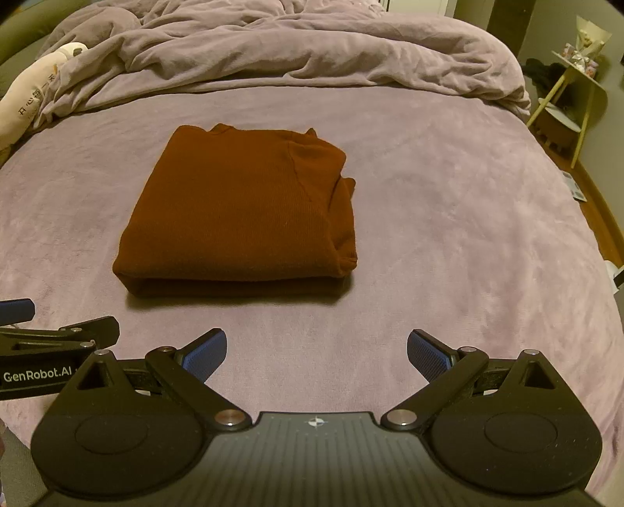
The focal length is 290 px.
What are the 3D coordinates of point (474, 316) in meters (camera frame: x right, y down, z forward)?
(0.158, 0.054, 0.255)

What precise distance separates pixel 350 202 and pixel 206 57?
51.4 cm

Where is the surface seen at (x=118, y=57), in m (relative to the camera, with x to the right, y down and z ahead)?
(-0.523, -0.545, 0.490)

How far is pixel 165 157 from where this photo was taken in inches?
12.33

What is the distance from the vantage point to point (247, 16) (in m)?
0.639

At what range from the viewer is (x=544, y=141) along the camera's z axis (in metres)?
1.634

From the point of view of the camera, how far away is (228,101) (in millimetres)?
490

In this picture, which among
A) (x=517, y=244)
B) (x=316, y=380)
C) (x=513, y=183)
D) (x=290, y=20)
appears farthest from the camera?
(x=290, y=20)

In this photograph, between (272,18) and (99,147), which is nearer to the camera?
(99,147)

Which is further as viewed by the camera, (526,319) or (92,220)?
(92,220)

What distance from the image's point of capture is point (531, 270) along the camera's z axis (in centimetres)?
28.6

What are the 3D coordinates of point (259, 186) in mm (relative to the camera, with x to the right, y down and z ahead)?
(-55, -76, 282)

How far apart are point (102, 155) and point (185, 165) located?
284 mm

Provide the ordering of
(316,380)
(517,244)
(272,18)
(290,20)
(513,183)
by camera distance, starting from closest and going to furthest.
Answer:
(316,380)
(517,244)
(513,183)
(290,20)
(272,18)

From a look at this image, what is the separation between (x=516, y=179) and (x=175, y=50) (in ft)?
2.493

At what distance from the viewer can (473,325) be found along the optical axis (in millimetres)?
250

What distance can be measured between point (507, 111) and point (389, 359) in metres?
0.729

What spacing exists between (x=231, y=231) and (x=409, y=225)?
0.653 ft

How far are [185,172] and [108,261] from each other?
142mm

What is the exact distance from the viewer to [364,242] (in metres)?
0.307

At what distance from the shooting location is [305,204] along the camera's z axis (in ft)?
0.860

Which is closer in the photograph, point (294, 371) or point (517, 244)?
point (294, 371)

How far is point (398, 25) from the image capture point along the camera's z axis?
0.532 m
